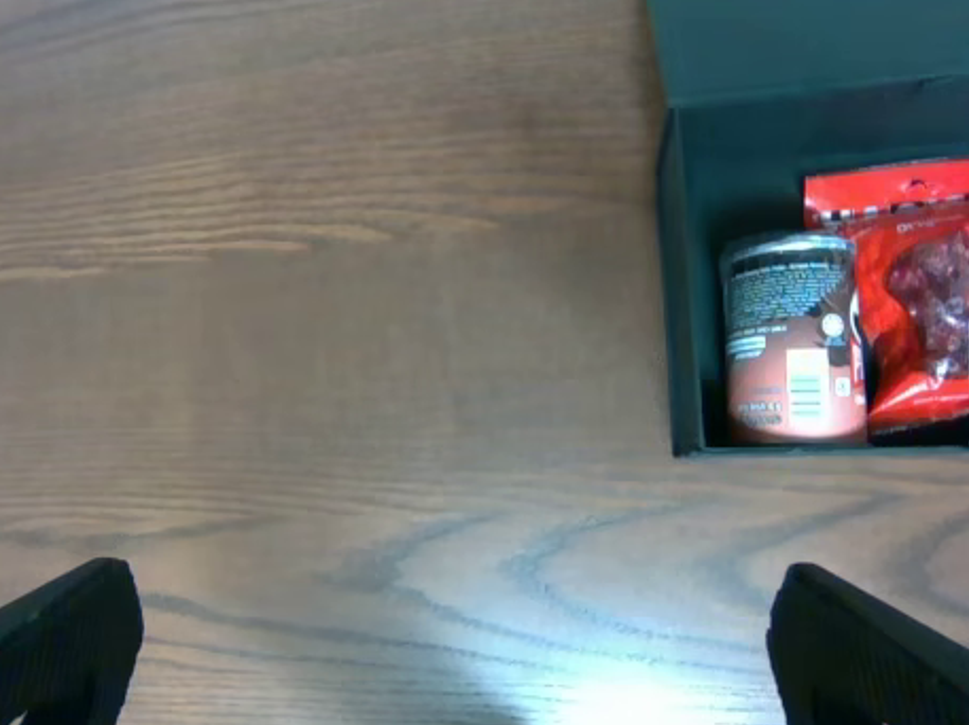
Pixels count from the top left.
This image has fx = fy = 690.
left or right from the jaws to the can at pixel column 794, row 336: right
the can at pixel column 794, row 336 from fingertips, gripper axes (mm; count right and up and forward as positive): 168, -66, 231
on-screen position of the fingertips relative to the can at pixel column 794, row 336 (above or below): below
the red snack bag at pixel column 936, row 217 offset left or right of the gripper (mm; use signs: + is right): 255
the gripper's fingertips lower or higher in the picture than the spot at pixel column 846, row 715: higher
